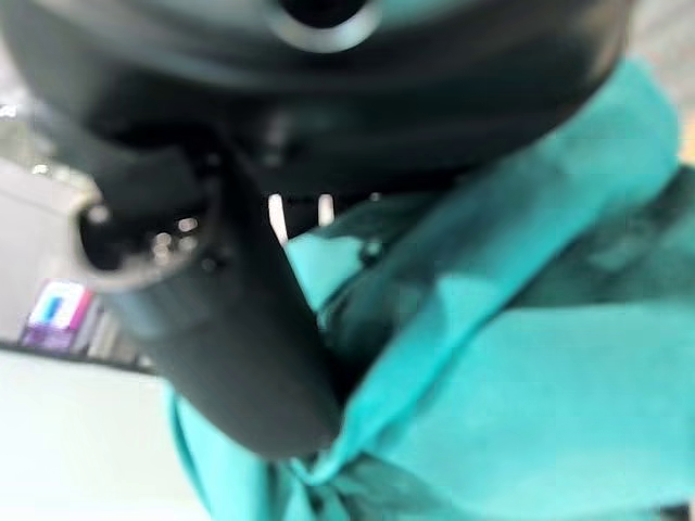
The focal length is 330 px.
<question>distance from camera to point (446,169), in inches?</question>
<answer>3.0 in</answer>
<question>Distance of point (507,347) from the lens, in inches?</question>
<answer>3.1 in</answer>
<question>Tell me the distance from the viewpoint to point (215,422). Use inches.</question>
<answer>2.9 in</answer>
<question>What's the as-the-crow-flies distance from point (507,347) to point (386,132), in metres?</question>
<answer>0.056 m</answer>
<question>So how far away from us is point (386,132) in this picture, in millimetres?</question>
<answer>61 mm</answer>
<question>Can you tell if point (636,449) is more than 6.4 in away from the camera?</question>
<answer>nope</answer>
